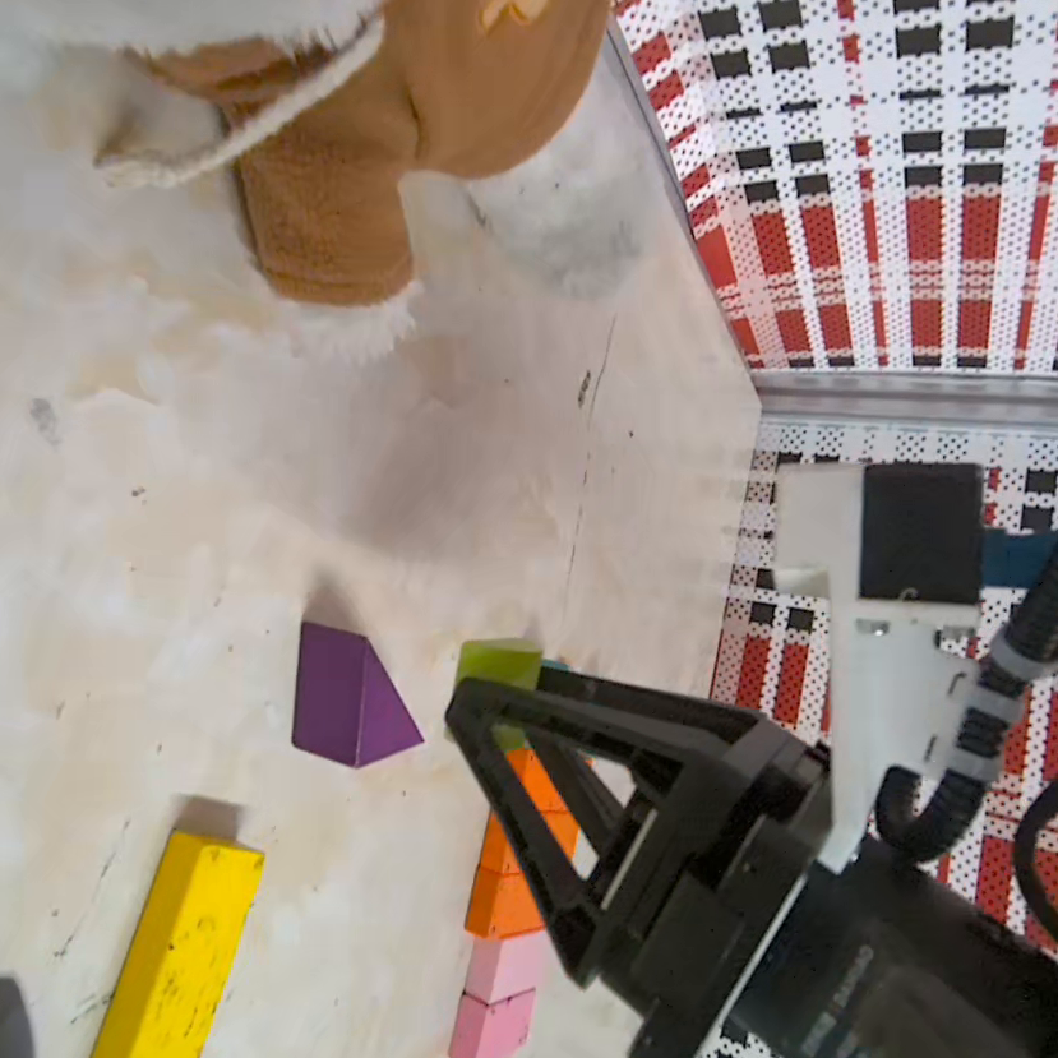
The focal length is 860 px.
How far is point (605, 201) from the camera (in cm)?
31.4
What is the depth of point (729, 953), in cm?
19.2
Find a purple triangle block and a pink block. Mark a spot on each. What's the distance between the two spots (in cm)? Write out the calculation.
Purple triangle block: at (351, 714), depth ≈ 28.1 cm
Pink block: at (495, 1028), depth ≈ 43.1 cm
Offset across the image ≈ 18.4 cm
Depth offset = 43.1 - 28.1 = 15.0 cm
Distance = sqrt(offset across the image^2 + depth offset^2) = sqrt(18.4^2 + 15.0^2) = 23.7 cm
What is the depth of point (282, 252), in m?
0.231
